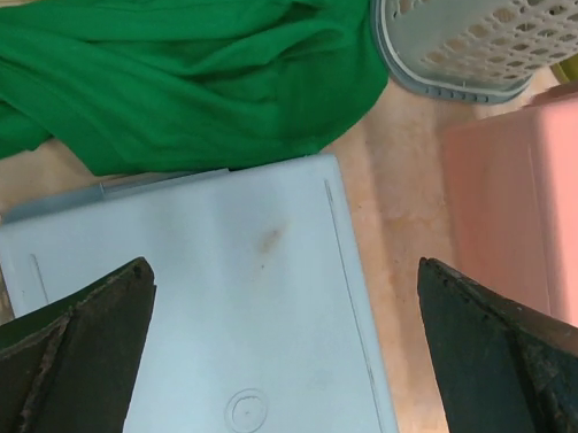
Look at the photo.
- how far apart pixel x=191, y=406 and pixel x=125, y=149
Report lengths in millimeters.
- 156 millimetres
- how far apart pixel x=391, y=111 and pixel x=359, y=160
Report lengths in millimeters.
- 56 millimetres
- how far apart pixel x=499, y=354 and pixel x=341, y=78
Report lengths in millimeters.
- 308 millimetres
